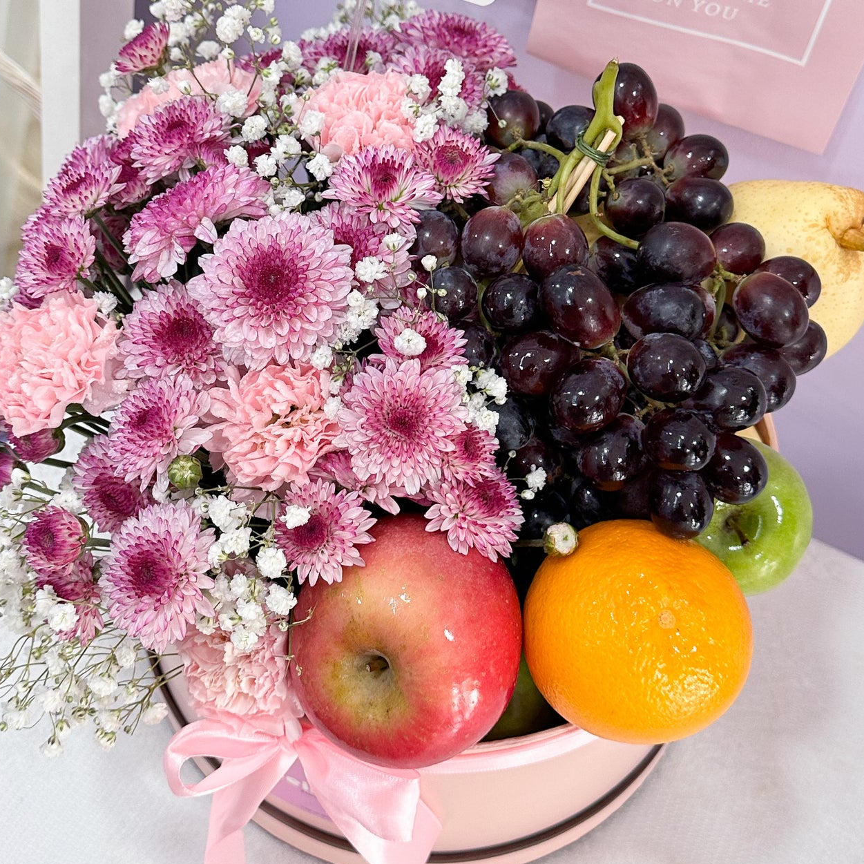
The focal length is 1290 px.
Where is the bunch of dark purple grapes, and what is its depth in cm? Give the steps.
Pixel: (620, 312)
Opposite edges: (524, 92), (700, 532)
Apparent size = √((700 - 524)² + (532 - 92)²) = 474 px
Physical size ≈ 16.3 cm
Depth = focal length · physical size / apparent size = 1290 · 16.3 / 474 = 44.4 cm
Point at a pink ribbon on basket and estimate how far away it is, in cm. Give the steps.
Pixel: (331, 782)
Opposite edges: (164, 760), (438, 835)
Apparent size = √((438 - 164)² + (835 - 760)²) = 284 px
Physical size ≈ 9.7 cm
Depth = focal length · physical size / apparent size = 1290 · 9.7 / 284 = 44.1 cm
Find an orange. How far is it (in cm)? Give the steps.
Pixel: (636, 635)
Opposite edges: (530, 588), (742, 680)
Apparent size = √((742 - 530)² + (680 - 588)²) = 231 px
Physical size ≈ 7.4 cm
Depth = focal length · physical size / apparent size = 1290 · 7.4 / 231 = 41.3 cm
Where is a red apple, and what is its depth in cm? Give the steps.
Pixel: (409, 647)
Opposite edges: (347, 749), (472, 551)
Apparent size = √((472 - 347)² + (749 - 551)²) = 234 px
Physical size ≈ 7.4 cm
Depth = focal length · physical size / apparent size = 1290 · 7.4 / 234 = 40.8 cm
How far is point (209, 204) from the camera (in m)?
0.427
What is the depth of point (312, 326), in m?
0.409
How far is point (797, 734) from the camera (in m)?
0.531
